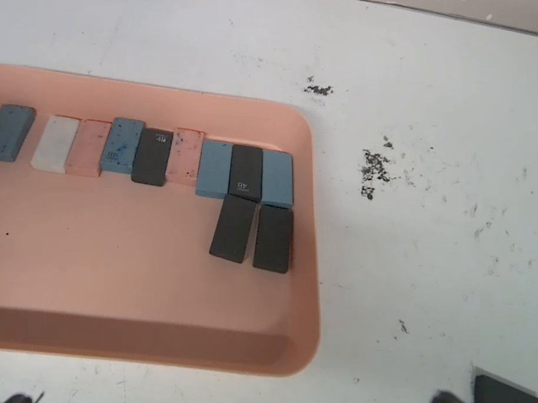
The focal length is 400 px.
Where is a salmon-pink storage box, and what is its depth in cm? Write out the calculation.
Location: (69, 256)
Opposite edges: (75, 355), (100, 78)
Apparent span = sqrt((100 - 75)**2 + (355 - 78)**2) = 278 px
Real span ~ 18.7 cm
Distance from the camera = focal length * real span / apparent span = 400 * 18.7 / 278 = 26.9 cm
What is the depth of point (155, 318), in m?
0.265
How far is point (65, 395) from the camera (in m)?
0.240
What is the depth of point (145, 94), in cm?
31.0
